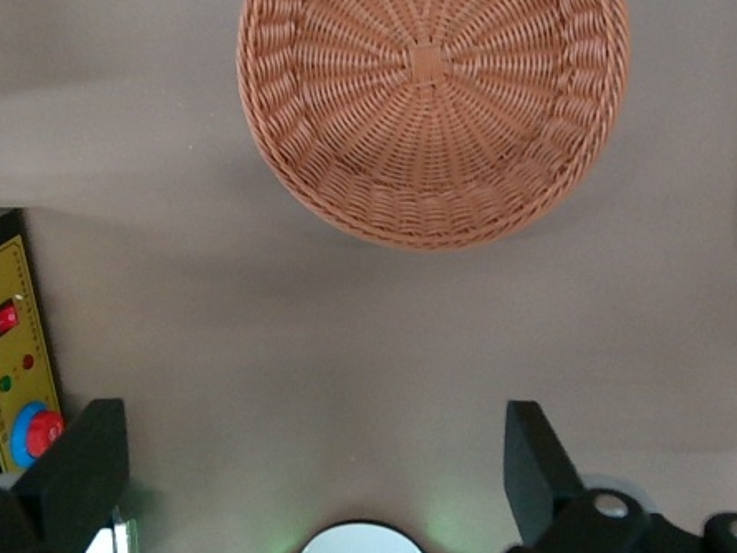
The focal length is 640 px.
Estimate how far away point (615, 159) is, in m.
0.551
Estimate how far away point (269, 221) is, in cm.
59.0
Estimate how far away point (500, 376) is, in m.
0.624
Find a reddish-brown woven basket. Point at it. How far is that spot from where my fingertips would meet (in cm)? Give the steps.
Where the fingertips would meet: at (321, 409), depth ≈ 16.3 cm
Reddish-brown woven basket: at (436, 33), depth ≈ 51.6 cm
Ahead = object depth - fingertip depth = 51.6 - 16.3 = 35.3 cm
Right of the fingertips ≈ 6.6 cm
Down from the fingertips ≈ -18.9 cm
Distance = √(ahead² + right² + down²) = √(35.3² + 6.6² + (-18.9)²) = 40.6 cm
